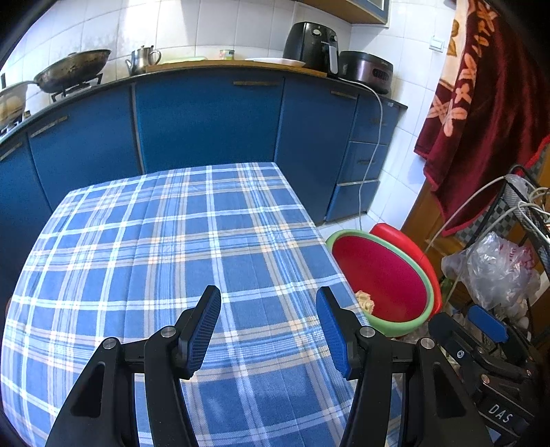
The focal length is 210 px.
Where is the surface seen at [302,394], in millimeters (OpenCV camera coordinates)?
(30, 149, 155)

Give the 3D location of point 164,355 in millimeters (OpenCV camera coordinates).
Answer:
(-38, 43, 60)

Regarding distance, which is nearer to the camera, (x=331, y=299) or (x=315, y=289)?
(x=331, y=299)

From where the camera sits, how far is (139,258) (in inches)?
9.81

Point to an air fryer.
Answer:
(311, 45)

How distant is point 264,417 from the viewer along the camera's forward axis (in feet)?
0.446

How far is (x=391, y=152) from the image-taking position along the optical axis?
3.423 feet

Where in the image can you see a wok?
(69, 69)

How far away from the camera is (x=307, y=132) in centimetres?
74.4

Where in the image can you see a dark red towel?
[481, 103]

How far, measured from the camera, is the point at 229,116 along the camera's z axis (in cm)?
57.4

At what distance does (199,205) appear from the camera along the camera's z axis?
34.5 cm

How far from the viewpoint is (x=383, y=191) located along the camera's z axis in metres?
1.194

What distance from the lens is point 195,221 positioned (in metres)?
0.314

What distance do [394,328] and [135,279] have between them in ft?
1.207

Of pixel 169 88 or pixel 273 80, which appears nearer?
pixel 169 88

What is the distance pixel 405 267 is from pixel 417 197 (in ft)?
2.596

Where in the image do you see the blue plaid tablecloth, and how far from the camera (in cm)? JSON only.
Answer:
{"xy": [165, 248], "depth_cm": 26.8}

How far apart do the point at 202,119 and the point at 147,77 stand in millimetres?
222

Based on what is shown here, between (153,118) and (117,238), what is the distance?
0.395 meters

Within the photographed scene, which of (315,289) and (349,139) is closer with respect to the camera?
(315,289)
